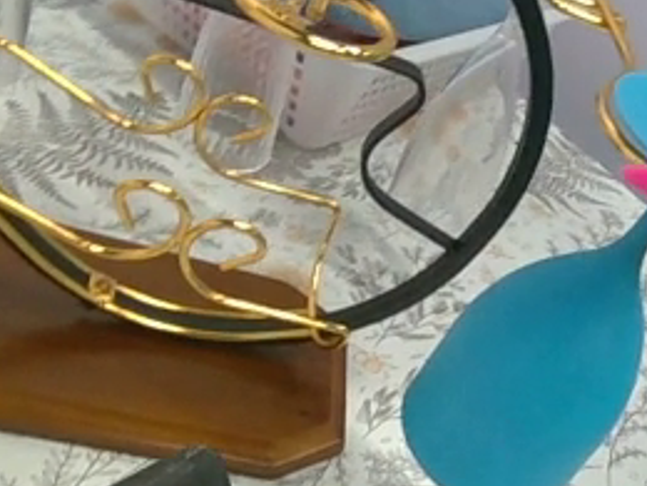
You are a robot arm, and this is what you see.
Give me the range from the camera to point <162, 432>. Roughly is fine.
around 471 mm

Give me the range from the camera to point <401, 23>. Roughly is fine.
around 674 mm

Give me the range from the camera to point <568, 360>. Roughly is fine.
around 344 mm

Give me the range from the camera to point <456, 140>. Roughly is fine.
around 765 mm

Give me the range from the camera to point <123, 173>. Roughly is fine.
around 627 mm

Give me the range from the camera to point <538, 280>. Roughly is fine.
around 359 mm

